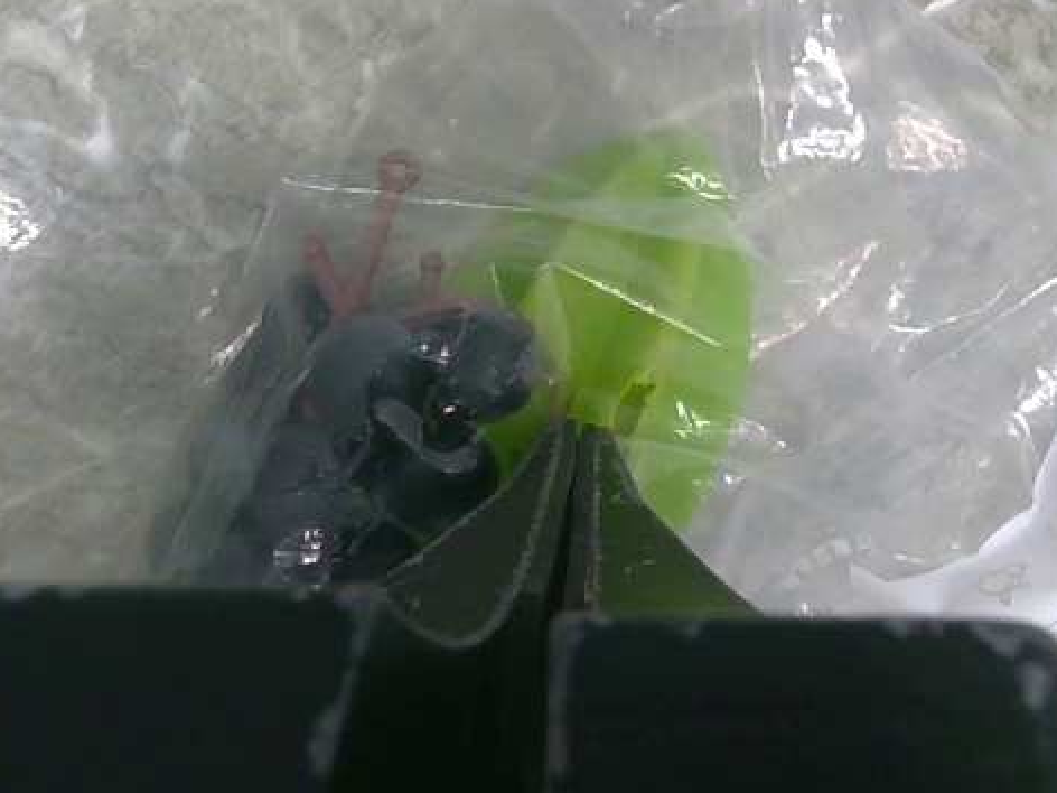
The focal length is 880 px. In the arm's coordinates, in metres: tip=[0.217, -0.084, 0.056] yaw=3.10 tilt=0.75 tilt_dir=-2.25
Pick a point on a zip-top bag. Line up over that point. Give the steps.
Zip-top bag: pixel (955, 267)
Spot straight below the gripper: (541, 409)
Error right in the picture ≈ 0.146 m
Error up in the picture ≈ 0.006 m
Picture right, in the arm's axes = (cos(yaw), sin(yaw)) = (cos(3.10), sin(3.10)) = (-0.999, 0.042)
Picture up, in the arm's axes = (-sin(yaw), cos(yaw)) = (-0.042, -0.999)
Move = error right × picture right + error up × picture up = 0.146 × (-0.999, 0.042) + 0.006 × (-0.042, -0.999) = (-0.146, 0.000) m
New position = tip + move = (0.217, -0.084) + (-0.146, 0.000) = (0.071, -0.084) m
Length of the move = √((-0.146)² + 0.000²) = 0.146 m
Lined up already (within 0.02 m)? 0.146 ≥ 0.02, so no
